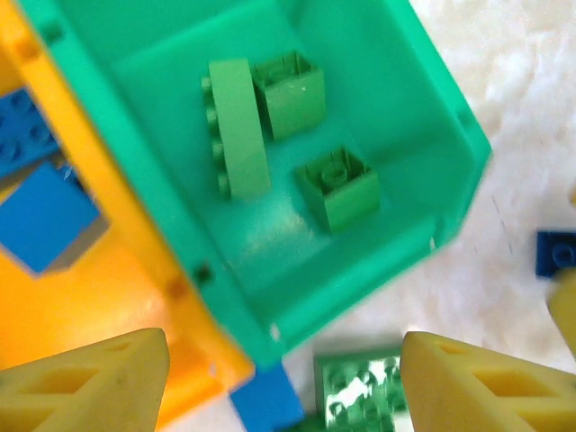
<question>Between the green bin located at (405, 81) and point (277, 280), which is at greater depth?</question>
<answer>point (277, 280)</answer>
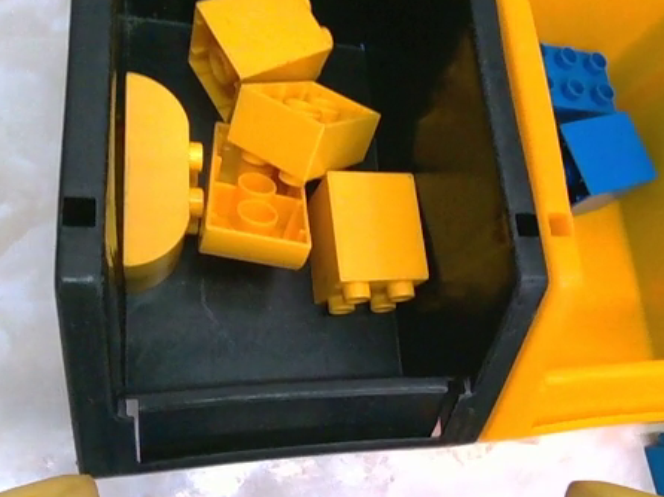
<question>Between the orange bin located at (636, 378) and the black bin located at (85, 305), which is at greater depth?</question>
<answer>the orange bin</answer>
